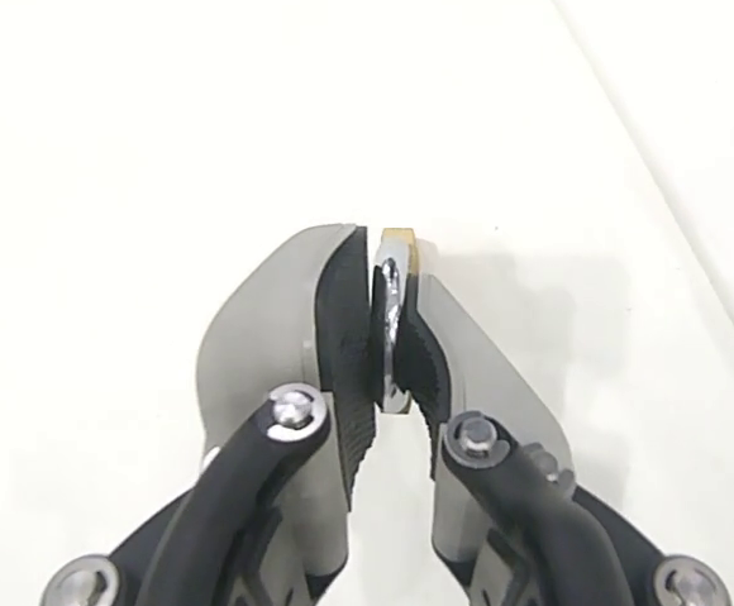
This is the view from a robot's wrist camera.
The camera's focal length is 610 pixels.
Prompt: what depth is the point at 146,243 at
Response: 0.191 m

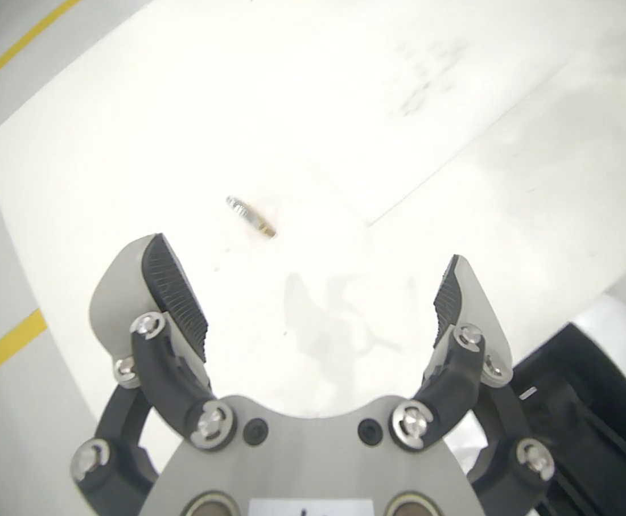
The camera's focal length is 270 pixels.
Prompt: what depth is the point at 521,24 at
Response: 0.263 m

